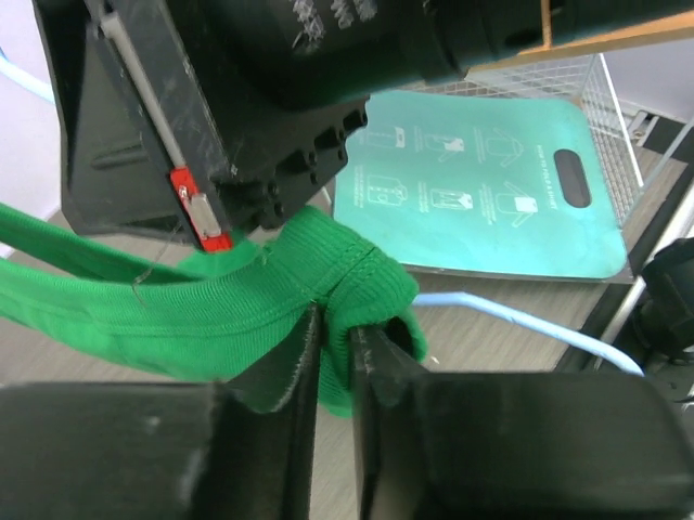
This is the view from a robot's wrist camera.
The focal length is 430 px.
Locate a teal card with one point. (488, 195)
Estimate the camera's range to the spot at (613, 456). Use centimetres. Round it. 3 centimetres.
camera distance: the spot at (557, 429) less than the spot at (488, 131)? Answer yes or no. Yes.
